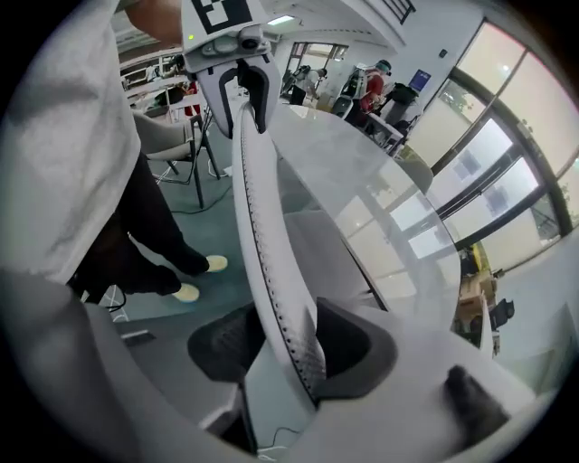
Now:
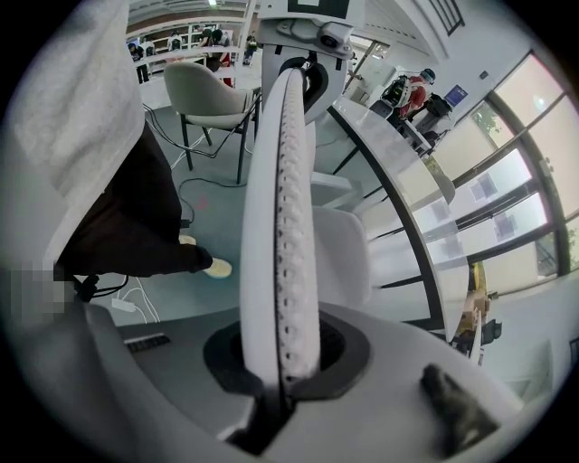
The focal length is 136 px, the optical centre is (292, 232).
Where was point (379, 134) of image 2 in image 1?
[311, 130]
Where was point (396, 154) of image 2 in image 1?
[331, 146]
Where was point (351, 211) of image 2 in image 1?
[324, 216]
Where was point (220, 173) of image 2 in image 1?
[186, 200]
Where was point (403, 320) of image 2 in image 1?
hidden
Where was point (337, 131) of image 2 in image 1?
hidden
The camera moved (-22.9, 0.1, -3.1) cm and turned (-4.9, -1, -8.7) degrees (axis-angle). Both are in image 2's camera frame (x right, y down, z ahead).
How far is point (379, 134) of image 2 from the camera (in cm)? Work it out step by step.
Same point in image 1: (311, 130)
Lens distortion: too large to triangulate
Depth by eye ≈ 46.0 cm
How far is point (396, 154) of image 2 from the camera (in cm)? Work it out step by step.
Same point in image 1: (331, 146)
Lens distortion: too large to triangulate
Depth by eye ≈ 43.3 cm
